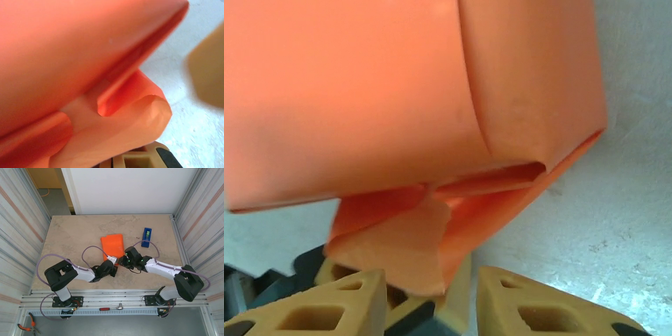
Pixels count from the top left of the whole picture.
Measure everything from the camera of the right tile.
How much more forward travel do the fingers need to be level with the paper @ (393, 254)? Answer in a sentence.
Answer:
The along-axis distance from the fingertips to the paper @ (393, 254) works out to 32 mm.
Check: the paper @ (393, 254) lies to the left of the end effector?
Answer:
Yes
